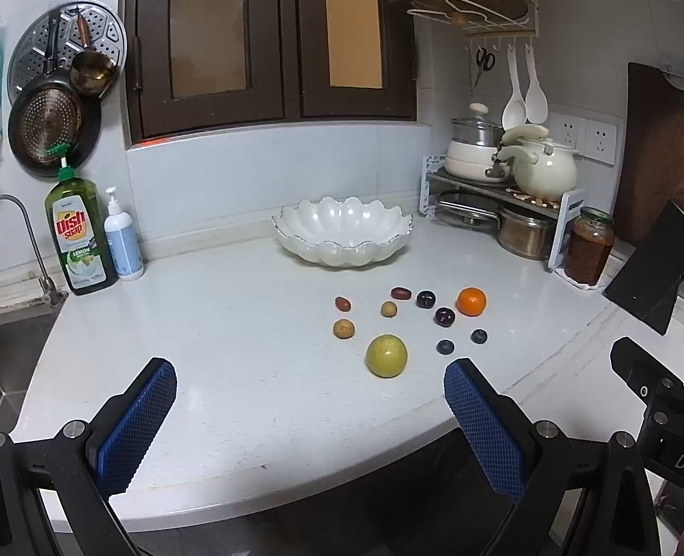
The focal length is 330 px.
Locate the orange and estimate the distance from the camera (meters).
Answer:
[471,301], 0.452 meters

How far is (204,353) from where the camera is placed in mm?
385

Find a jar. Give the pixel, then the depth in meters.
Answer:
(589, 247), 0.498 meters

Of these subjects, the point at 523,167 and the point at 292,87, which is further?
the point at 292,87

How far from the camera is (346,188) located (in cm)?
78.5

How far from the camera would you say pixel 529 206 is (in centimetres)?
57.6

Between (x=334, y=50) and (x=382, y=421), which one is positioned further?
(x=334, y=50)

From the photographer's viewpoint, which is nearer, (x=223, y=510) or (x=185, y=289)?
(x=223, y=510)

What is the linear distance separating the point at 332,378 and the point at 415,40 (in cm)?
90.4

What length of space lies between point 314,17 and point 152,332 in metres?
0.771

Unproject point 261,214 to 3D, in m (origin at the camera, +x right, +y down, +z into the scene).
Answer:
(-0.182, -0.145, 0.714)

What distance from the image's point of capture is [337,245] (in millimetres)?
525

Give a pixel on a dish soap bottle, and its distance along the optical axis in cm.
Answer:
(79, 236), 44.5 cm

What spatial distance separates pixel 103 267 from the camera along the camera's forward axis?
50.2 cm

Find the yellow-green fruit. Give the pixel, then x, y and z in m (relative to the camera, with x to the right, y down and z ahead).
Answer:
(386, 356), at (0.050, 0.085, 0.347)

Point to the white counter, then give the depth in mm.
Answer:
(219,332), 427 mm

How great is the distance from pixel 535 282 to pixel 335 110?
61.0 cm

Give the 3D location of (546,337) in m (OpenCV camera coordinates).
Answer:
(0.307, 0.089, 0.412)

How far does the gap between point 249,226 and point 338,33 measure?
0.548 metres

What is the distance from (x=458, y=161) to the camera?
707 mm

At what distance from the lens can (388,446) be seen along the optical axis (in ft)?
0.920

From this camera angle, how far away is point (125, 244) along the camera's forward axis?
511mm

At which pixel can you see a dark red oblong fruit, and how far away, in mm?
(401, 293), 503 mm
